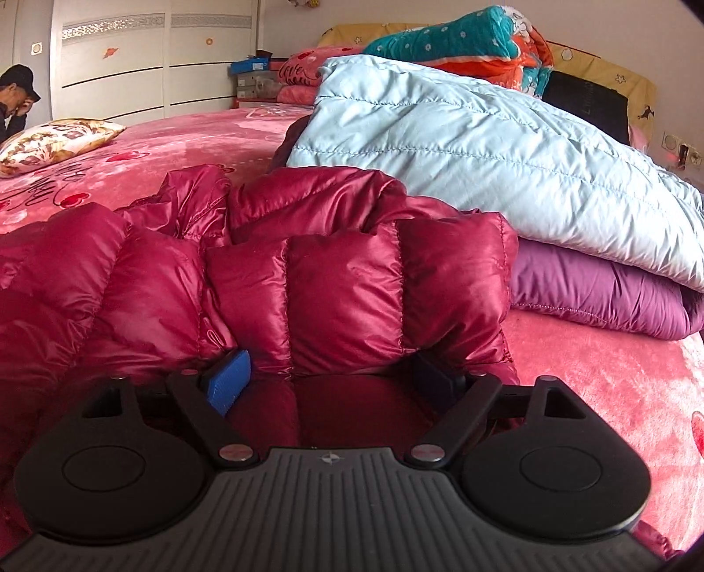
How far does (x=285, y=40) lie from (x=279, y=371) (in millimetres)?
2447

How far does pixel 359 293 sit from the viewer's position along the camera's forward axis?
0.430 ft

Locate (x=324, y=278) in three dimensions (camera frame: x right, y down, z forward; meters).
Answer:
(-0.007, -0.003, 0.132)

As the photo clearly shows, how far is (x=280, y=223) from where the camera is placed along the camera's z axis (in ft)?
0.51

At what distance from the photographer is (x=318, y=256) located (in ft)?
0.45

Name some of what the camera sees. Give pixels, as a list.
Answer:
- pale blue quilted jacket (462, 145)

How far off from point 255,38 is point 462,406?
107.76 inches

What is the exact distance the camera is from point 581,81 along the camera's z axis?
740 millimetres

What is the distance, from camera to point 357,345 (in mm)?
131

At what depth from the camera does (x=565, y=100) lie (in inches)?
29.75

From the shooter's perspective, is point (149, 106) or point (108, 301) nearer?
point (108, 301)

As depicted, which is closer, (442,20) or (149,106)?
(442,20)

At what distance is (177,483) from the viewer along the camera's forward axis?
0.04m

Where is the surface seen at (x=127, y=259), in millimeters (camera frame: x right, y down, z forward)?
(-93, -12, 121)

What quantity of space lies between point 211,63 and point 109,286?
2.42 meters

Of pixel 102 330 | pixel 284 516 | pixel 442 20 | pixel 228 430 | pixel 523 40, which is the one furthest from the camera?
pixel 442 20

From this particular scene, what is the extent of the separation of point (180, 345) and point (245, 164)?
23.6 centimetres

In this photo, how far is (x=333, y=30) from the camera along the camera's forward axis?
4.939ft
